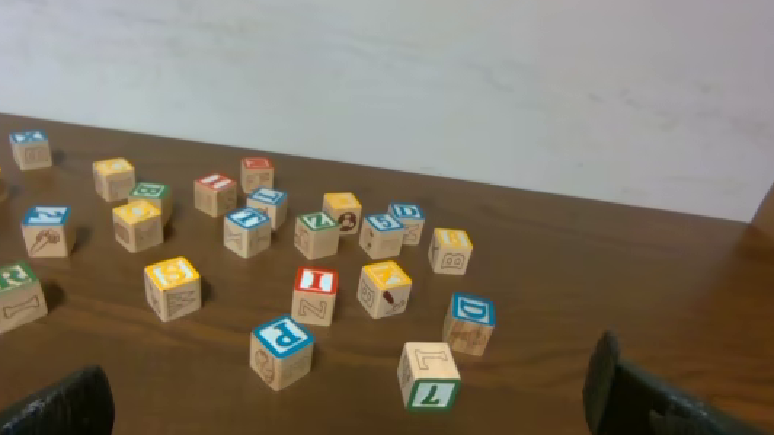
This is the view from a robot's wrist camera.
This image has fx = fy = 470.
(1) Test item: indicate whether the green block is located left or right of the gripper.
Solution: right
(2) How much farther forward along the tool axis is the green block than the fingertips?
Solution: 15.2 cm
